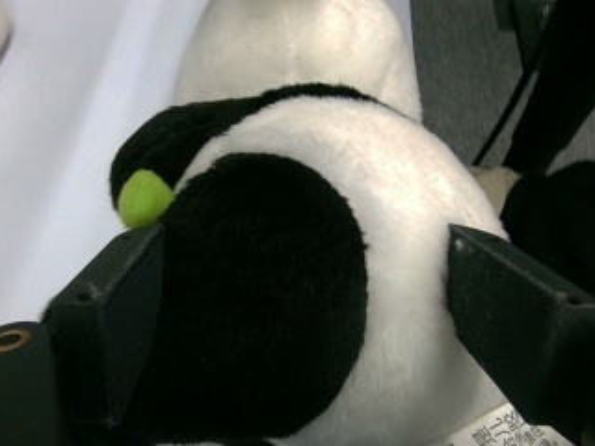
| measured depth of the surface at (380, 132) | 11.0cm |
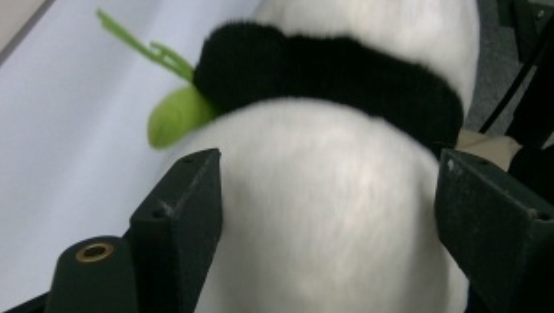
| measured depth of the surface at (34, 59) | 28.5cm |
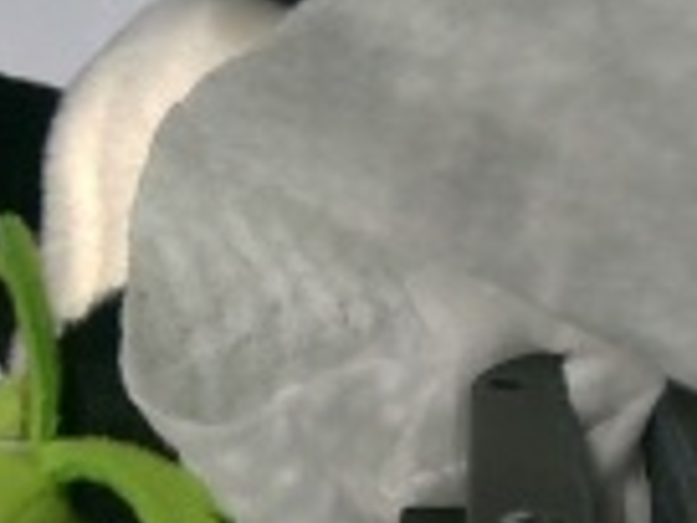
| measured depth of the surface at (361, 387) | 10.3cm |
